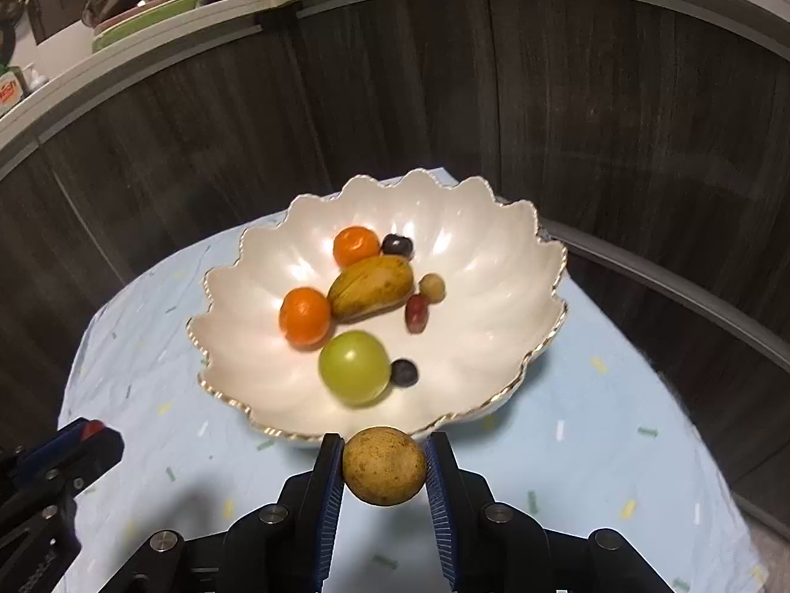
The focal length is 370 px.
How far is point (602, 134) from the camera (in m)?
0.300
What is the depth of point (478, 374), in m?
0.247
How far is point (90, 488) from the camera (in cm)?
24.3
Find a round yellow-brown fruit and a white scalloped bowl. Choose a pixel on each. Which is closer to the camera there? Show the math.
Round yellow-brown fruit: pixel (383, 465), depth ≈ 10.1 cm
White scalloped bowl: pixel (499, 313), depth ≈ 27.6 cm
Depths: 10.1 < 27.6
Closer to the camera: round yellow-brown fruit
